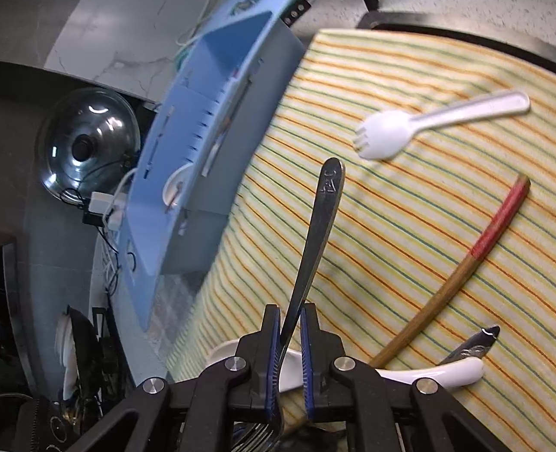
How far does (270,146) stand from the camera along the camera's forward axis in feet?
0.66

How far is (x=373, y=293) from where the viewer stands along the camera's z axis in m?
0.13

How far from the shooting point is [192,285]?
0.985 feet

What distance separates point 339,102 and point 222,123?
0.09m

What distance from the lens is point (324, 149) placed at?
16.8 centimetres

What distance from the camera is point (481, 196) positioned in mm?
99

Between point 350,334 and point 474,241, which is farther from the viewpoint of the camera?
point 350,334

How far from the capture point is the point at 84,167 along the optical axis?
1.742 feet

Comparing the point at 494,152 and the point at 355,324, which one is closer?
the point at 494,152

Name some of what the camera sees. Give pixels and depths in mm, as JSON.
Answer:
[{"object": "white plastic spork", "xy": [417, 124], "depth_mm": 124}, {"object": "fork handle", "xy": [319, 245], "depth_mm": 116}, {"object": "red-tipped chopstick", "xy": [461, 267], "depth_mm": 99}]

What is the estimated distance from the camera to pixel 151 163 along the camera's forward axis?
1.048ft

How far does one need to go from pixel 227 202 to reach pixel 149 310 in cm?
12.3

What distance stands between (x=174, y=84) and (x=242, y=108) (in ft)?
0.55

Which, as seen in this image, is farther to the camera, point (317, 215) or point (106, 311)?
point (106, 311)

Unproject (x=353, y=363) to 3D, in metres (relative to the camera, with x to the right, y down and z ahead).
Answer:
(0.024, 0.044, 0.075)

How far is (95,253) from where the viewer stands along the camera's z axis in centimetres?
73.8

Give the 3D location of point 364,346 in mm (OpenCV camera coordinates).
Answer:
(46, 64, 127)

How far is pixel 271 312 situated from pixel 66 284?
0.96m
